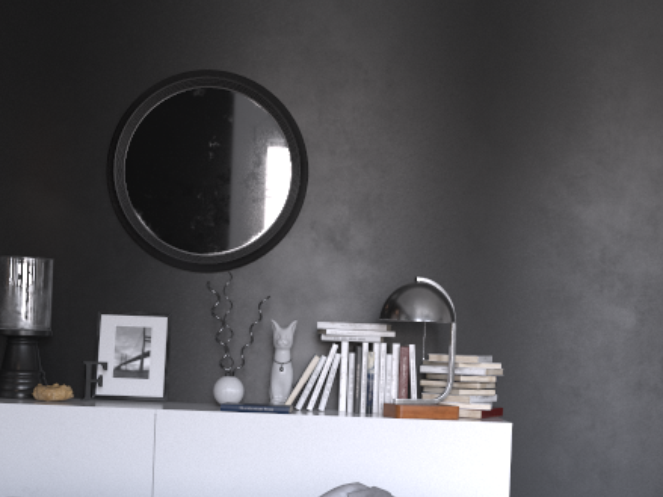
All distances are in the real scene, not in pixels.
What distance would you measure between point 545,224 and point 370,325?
101 centimetres

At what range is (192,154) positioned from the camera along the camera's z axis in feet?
20.2

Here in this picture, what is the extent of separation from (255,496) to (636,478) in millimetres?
1863

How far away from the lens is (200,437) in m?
5.46

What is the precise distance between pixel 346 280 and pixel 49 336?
4.51 ft

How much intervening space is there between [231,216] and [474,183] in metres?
1.13

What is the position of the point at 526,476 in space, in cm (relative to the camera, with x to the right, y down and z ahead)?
(90, 105, 615)

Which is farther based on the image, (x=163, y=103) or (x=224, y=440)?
(x=163, y=103)

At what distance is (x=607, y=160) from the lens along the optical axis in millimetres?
6255

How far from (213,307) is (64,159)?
3.46 feet

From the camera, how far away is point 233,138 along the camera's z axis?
243 inches

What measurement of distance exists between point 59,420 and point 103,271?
925 mm

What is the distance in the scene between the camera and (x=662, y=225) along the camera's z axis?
6.24 m

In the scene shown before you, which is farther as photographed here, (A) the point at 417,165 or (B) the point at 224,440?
(A) the point at 417,165

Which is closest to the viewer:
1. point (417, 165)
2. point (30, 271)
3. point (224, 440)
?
point (224, 440)

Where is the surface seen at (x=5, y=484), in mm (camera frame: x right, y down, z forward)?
(-1345, 969, 5424)

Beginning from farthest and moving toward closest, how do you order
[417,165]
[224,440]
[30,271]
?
[417,165], [30,271], [224,440]

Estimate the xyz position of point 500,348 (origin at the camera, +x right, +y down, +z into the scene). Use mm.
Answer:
(779, 461, 6184)

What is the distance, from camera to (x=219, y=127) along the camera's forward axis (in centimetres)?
617

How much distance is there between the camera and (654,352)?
20.4 feet

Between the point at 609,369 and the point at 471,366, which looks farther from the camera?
the point at 609,369

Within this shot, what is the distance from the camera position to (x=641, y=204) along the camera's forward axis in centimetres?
625

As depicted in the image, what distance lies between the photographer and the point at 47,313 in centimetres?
591
